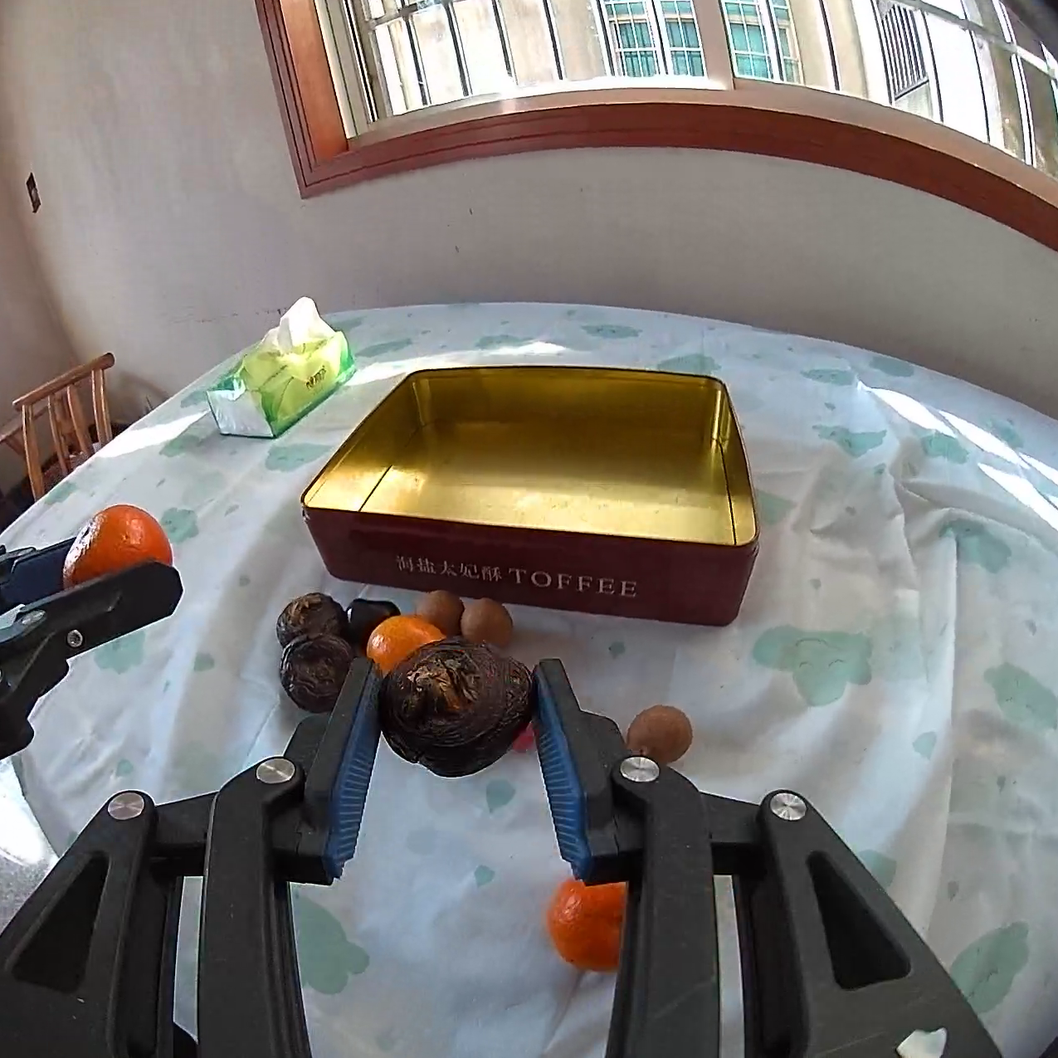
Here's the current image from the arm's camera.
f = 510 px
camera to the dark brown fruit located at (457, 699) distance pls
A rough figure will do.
11 centimetres.
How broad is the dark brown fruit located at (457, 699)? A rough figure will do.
3 centimetres.
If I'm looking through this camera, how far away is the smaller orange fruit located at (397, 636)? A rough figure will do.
22 centimetres.
